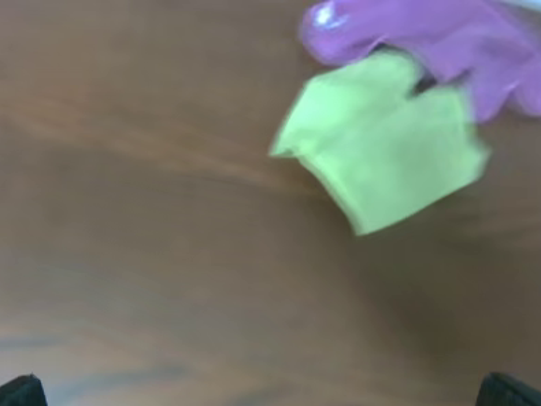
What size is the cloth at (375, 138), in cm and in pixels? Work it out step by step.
Physical size ≈ 17.2 cm
Edge pixels: (337, 68), (415, 212)
Size in the image = √((415 - 337)² + (212 - 68)²) = 164 px
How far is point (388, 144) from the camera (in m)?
0.417
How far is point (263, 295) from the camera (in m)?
0.400
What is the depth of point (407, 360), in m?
0.396
